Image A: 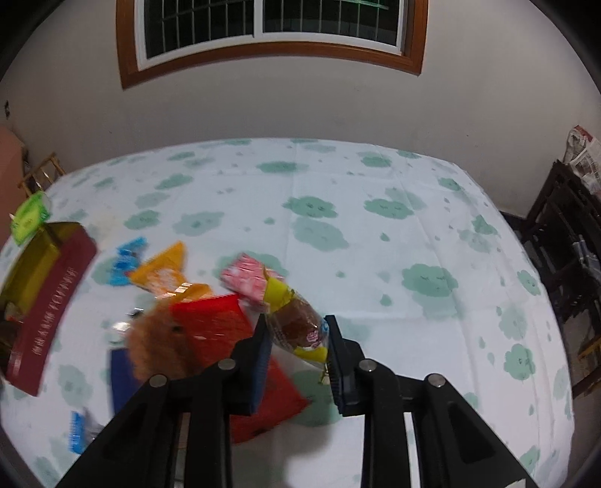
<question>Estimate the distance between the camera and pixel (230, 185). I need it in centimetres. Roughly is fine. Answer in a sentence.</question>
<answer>The depth of pixel (230, 185) is 32 centimetres.</answer>
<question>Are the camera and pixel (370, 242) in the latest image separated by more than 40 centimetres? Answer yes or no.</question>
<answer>No.</answer>
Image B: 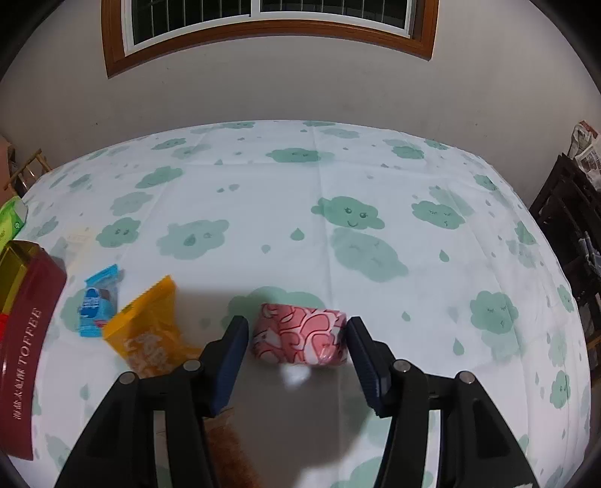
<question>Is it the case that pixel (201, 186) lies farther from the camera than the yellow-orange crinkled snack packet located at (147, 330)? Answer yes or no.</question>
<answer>Yes.</answer>
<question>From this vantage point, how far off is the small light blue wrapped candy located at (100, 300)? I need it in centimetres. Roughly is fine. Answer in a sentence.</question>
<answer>Along the camera's viewing axis, the small light blue wrapped candy located at (100, 300) is 12 centimetres out.</answer>
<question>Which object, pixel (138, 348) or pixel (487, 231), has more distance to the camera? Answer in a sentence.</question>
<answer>Given pixel (138, 348) and pixel (487, 231), the farther one from the lens is pixel (487, 231).</answer>
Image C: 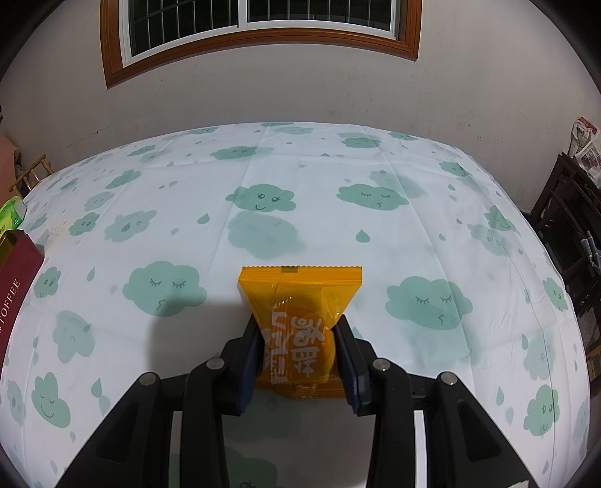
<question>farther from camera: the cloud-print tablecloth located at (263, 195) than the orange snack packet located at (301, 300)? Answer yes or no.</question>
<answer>Yes.</answer>
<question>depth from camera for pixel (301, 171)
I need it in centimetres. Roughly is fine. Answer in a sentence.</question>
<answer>Pixel (301, 171) lies at roughly 24 centimetres from the camera.</answer>
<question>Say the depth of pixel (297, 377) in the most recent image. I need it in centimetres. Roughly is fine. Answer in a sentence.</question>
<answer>From where the picture was taken, pixel (297, 377) in the most recent image is about 8 centimetres away.</answer>
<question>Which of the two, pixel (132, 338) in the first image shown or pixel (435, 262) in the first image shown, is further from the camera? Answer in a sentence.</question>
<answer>Checking pixel (132, 338) in the first image shown against pixel (435, 262) in the first image shown, the farther from the camera turns out to be pixel (435, 262) in the first image shown.</answer>
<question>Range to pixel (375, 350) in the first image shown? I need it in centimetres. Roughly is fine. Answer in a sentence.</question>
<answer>The distance from the camera to pixel (375, 350) in the first image shown comes out to 17 centimetres.</answer>
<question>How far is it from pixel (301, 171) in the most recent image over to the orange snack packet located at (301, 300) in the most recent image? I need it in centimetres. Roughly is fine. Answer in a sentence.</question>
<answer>Measured in 3D, the distance from pixel (301, 171) in the most recent image to the orange snack packet located at (301, 300) in the most recent image is 18 centimetres.</answer>
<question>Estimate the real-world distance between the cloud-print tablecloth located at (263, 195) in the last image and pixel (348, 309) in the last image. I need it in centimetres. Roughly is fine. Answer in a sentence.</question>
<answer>distance from the cloud-print tablecloth located at (263, 195) in the last image to pixel (348, 309) in the last image is roughly 13 centimetres</answer>
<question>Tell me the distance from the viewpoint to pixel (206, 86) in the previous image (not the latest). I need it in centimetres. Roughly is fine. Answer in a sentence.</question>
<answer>The range from the camera to pixel (206, 86) in the previous image (not the latest) is 76 centimetres.</answer>
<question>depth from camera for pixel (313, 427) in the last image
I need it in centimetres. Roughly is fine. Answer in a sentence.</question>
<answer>The estimated depth of pixel (313, 427) in the last image from the camera is 9 centimetres.</answer>
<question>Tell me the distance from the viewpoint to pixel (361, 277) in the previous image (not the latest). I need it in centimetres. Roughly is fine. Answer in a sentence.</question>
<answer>Pixel (361, 277) in the previous image (not the latest) is at a depth of 17 centimetres.</answer>
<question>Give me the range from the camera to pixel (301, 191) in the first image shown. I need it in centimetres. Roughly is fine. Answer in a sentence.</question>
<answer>Pixel (301, 191) in the first image shown appears at a camera distance of 31 centimetres.</answer>
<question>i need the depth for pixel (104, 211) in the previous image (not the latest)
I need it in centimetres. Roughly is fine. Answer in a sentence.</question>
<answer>From where the picture was taken, pixel (104, 211) in the previous image (not the latest) is about 21 centimetres away.</answer>
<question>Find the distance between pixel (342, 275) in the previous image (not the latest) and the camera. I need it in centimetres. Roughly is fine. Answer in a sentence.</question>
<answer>The z-distance from the camera to pixel (342, 275) in the previous image (not the latest) is 17 centimetres.</answer>
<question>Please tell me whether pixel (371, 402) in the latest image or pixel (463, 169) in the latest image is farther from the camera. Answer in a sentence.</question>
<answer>Of the pair pixel (371, 402) in the latest image and pixel (463, 169) in the latest image, the one farther out is pixel (463, 169) in the latest image.</answer>
